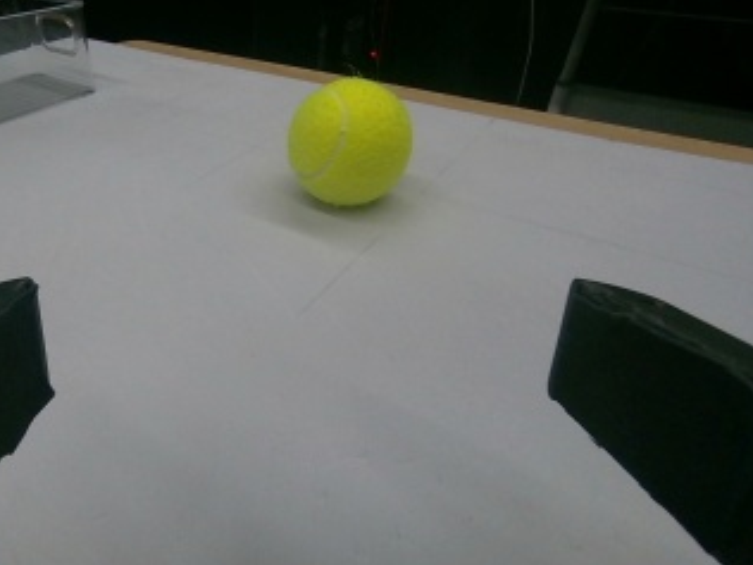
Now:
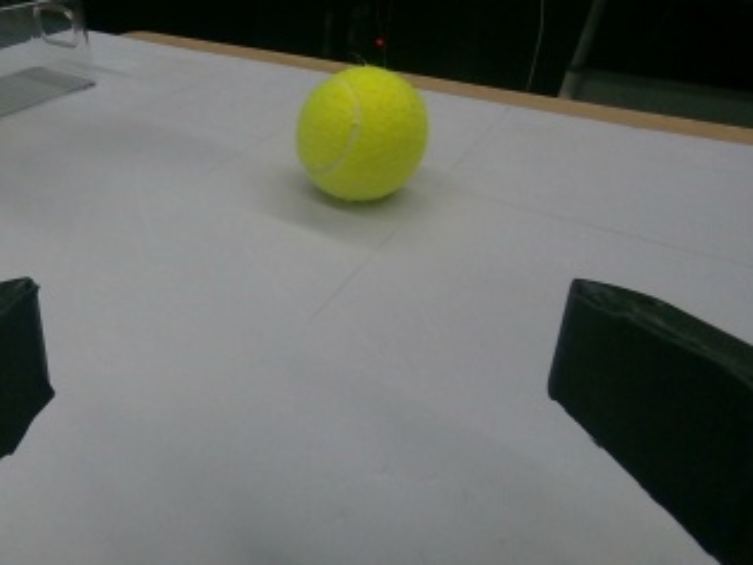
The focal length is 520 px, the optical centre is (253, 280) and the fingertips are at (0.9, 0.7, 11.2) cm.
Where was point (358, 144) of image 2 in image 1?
[346, 150]
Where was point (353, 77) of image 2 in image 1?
[342, 88]
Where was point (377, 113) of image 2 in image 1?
[364, 121]
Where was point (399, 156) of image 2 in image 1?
[384, 162]
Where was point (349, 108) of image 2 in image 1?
[337, 116]
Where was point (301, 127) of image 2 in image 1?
[292, 134]
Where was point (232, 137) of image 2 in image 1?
[225, 143]
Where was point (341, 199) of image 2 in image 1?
[330, 203]
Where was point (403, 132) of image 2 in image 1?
[389, 140]
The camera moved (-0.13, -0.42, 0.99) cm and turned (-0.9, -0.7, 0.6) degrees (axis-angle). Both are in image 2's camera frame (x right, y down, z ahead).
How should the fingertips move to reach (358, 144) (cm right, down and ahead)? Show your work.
Match in image 1: (346, 150)
Lens distortion: small
Corrected for the turn = (346, 150) rotated by (0.9, 0.7, -0.6) degrees = (352, 140)
Parallax in x = 352 − 358 = -6 px, too small to triangulate
Depth by eye ≈ 23.8 cm
Right of the camera = (x − centre x) × depth ÷ focal length = (358 − 253) × 23.8 ÷ 520 = 4.8 cm
Down from the camera = (y − centre y) × depth ÷ focal length = (144 − 280) × 23.8 ÷ 520 = -6.2 cm
Offset = (right, down, depth) − fingertips = (4.8, -6.2, 23.8) − (0.9, 0.7, 11.2) = (3.9, -6.9, 12.6) cm
Between the fingers? no
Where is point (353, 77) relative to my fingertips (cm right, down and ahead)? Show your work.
Match in image 1: (342, 88)
Lens distortion: small
Corrected for the turn = (342, 88) rotated by (0.9, 0.7, -0.6) degrees = (347, 77)
Parallax in x = 347 − 353 = -6 px, too small to triangulate
Depth by eye ≈ 24.2 cm
Right of the camera = (x − centre x) × depth ÷ focal length = (353 − 253) × 24.2 ÷ 520 = 4.7 cm
Down from the camera = (y − centre y) × depth ÷ focal length = (77 − 280) × 24.2 ÷ 520 = -9.4 cm
Offset = (right, down, depth) − fingertips = (4.7, -9.4, 24.2) − (0.9, 0.7, 11.2) = (3.8, -10.1, 13.0) cm
Between the fingers? no
